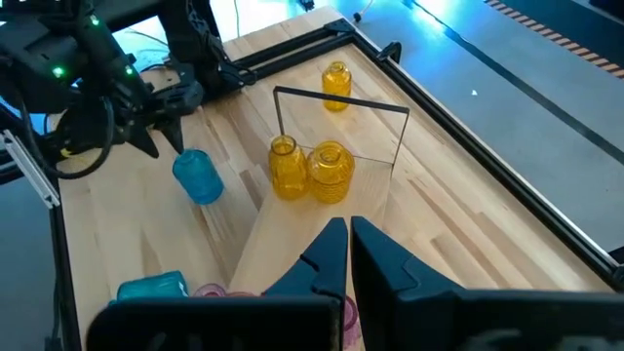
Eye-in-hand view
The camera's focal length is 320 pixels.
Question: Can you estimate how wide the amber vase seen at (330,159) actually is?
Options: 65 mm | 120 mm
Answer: 65 mm

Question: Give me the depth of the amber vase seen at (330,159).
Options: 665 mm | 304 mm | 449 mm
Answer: 449 mm

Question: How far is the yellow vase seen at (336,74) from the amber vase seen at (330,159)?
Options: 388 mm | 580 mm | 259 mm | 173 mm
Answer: 259 mm

